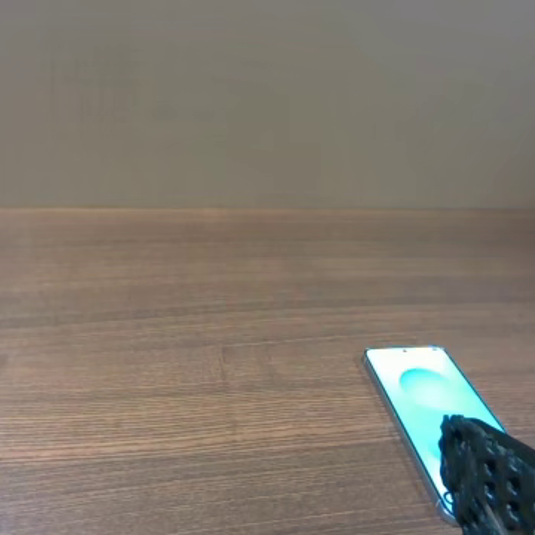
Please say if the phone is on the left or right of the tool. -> right
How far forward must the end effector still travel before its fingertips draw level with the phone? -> 20.6cm
